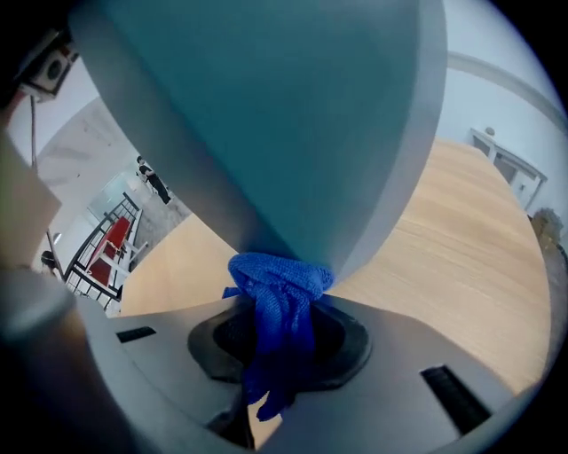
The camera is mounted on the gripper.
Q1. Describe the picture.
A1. A wide-angle gripper view shows a crumpled blue cloth at the gripper, in front of a large teal and grey shape, with a pale wooden surface and a room behind.

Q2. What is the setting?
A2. It is an indoor room with white walls and a light wood tabletop.

Q3. Quick check: how far is the blue cloth at (278, 282) from the surface at (257, 320)?
A3. 2.9 cm

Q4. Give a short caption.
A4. A gripper with a bunched-up blue cloth over a wooden table.

Q5. Which is closest to the camera between the surface at (195, 242) and the surface at (265, 326)?
A5. the surface at (265, 326)

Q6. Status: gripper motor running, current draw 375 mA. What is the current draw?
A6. 375 mA

